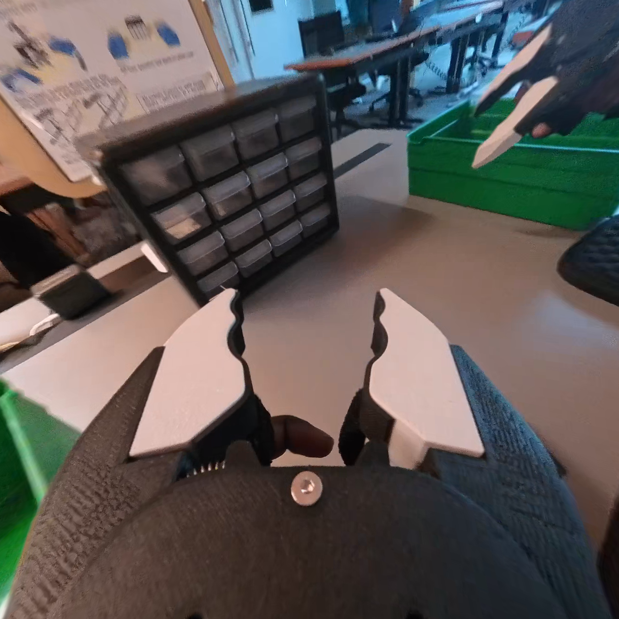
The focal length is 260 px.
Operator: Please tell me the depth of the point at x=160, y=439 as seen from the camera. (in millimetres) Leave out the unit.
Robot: 62
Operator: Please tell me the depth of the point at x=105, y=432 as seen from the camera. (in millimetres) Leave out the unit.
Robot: 63
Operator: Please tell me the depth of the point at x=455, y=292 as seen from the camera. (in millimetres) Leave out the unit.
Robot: 323
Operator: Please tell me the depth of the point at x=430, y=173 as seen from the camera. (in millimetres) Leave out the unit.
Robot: 448
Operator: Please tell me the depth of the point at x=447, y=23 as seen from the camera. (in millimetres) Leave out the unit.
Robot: 2314
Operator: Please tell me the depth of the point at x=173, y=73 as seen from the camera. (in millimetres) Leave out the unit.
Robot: 397
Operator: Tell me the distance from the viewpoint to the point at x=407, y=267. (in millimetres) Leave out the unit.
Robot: 369
